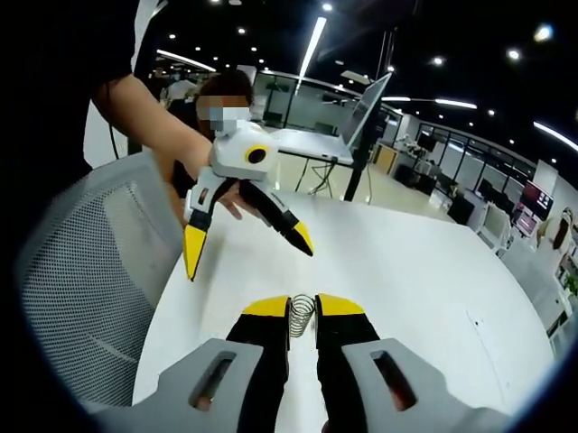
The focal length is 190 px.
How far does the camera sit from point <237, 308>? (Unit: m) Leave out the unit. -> 0.22
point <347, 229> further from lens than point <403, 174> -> No.
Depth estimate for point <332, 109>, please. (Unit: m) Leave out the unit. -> 4.95
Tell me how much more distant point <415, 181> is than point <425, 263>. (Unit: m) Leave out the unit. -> 3.83
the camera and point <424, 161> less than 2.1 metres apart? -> No.
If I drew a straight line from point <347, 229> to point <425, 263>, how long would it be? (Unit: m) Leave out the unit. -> 0.23
